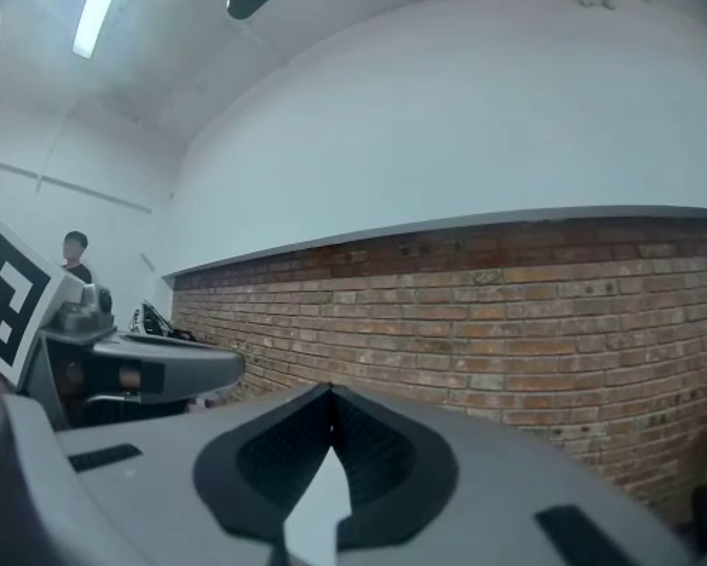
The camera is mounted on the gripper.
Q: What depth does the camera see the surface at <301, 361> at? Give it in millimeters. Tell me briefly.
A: In this image, the depth of the surface at <301, 361> is roughly 953 millimeters.
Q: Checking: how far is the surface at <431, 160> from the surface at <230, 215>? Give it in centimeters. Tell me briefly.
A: The Euclidean distance from the surface at <431, 160> to the surface at <230, 215> measures 113.0 centimeters.
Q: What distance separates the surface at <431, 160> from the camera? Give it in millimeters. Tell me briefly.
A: From the lens, the surface at <431, 160> is about 661 millimeters away.
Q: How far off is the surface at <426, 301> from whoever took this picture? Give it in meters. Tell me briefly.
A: From the lens, the surface at <426, 301> is about 0.751 meters away.
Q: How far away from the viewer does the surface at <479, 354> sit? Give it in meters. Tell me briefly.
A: From the viewpoint of this photo, the surface at <479, 354> is 0.643 meters away.
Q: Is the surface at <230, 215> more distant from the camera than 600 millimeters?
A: Yes.
